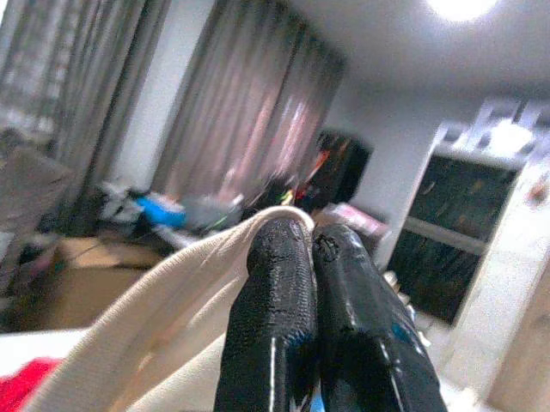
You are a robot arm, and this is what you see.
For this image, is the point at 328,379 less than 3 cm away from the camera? Nope.
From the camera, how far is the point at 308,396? 6.1 cm.
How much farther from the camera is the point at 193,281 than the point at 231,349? 4.7 cm.
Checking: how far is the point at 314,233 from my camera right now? 9.1 cm.
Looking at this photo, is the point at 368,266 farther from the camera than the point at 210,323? Nope.
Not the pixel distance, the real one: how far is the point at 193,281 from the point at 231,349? 5.1 cm.
